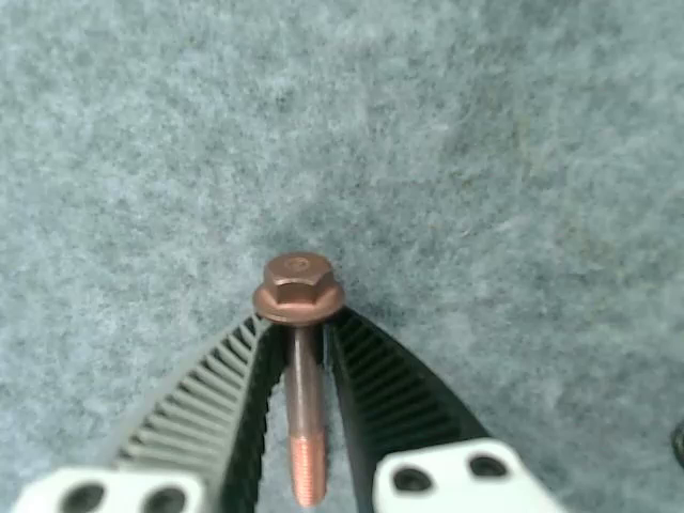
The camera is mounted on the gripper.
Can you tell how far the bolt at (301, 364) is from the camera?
11.7 cm

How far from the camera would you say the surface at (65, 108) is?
11.6 cm

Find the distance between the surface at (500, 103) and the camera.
11.4 cm

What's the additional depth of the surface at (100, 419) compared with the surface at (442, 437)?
5.2 cm

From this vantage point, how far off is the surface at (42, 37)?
11.1 cm

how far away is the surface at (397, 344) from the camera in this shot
11.0 cm

